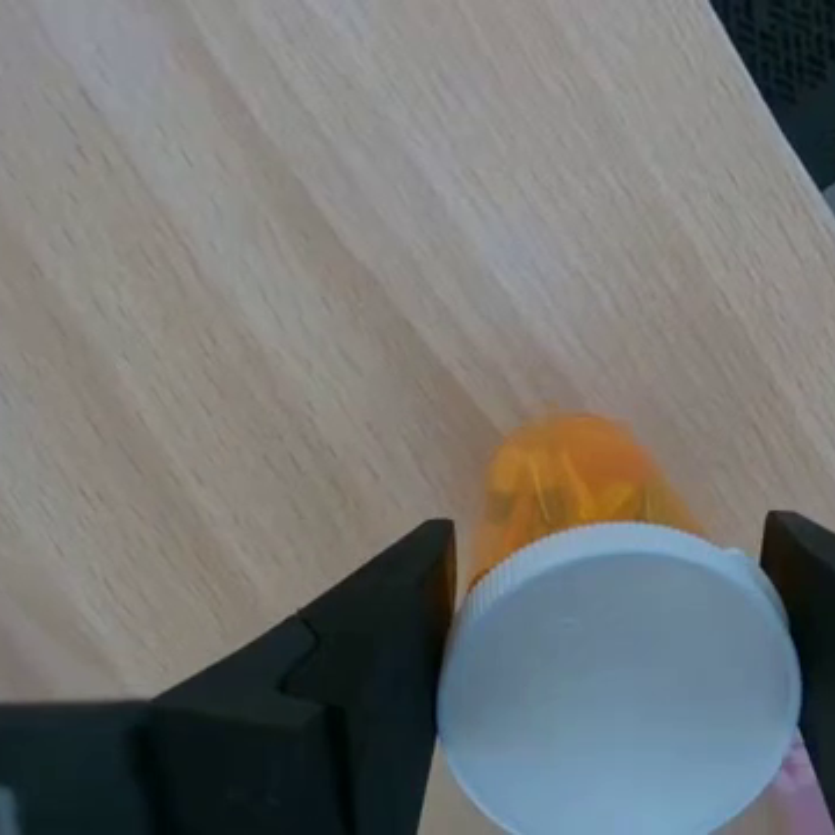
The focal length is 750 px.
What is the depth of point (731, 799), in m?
0.085
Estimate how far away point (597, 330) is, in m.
0.155
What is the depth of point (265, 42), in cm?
14.9
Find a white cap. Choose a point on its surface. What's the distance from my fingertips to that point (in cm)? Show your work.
Where the fingertips would meet: pixel (601, 548), depth ≈ 10.9 cm
White cap: pixel (622, 671), depth ≈ 8.1 cm
Forward = object depth - fingertip depth = 8.1 - 10.9 = -2.8 cm
Right of the fingertips ≈ 0.0 cm
Down from the fingertips ≈ 0.9 cm
Straight-line distance = √(forward² + right² + down²) = √((-2.8)² + 0.0² + 0.9²) = 2.9 cm
